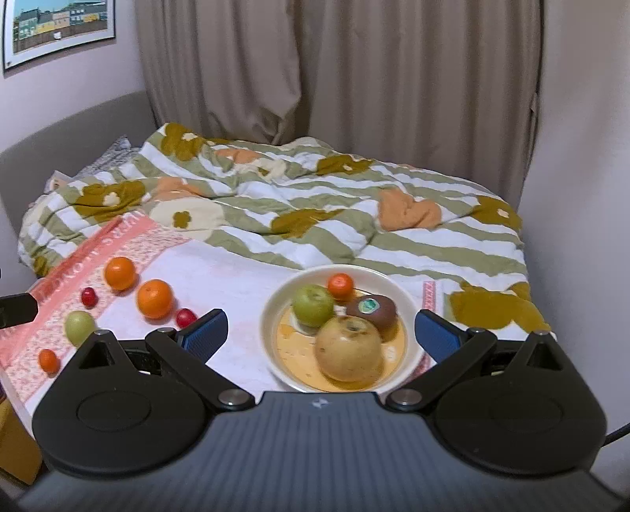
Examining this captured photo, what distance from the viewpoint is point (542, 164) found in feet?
2.88

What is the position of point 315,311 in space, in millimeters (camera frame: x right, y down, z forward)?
(-3, 80, 334)

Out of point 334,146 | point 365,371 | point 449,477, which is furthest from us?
point 334,146

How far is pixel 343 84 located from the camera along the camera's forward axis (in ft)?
4.13

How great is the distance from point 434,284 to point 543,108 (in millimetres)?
1042

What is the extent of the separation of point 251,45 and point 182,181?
2.432ft

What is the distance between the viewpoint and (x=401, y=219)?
2.868 ft

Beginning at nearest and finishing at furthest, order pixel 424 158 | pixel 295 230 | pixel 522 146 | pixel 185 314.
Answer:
pixel 185 314, pixel 295 230, pixel 522 146, pixel 424 158

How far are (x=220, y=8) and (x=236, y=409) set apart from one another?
164.0 cm

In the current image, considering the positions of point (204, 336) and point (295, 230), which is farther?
point (295, 230)

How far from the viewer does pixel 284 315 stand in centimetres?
37.3

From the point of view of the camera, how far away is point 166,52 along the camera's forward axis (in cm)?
129.5

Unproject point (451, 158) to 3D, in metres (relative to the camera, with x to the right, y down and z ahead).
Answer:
(0.646, -0.406, 1.289)

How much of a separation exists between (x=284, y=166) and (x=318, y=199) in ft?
0.98

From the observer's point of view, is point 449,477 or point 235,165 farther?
point 235,165

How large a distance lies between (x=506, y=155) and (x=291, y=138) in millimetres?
1090

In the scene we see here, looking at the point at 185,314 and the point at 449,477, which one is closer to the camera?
the point at 449,477

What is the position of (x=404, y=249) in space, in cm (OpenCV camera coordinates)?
(24.1, 2.1, 80.1)

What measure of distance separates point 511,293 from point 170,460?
2.174 feet

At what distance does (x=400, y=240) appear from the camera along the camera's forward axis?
2.737ft

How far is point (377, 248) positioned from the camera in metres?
0.81

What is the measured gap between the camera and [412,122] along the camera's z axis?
1.24 meters

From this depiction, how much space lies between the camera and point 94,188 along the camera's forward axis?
3.084ft
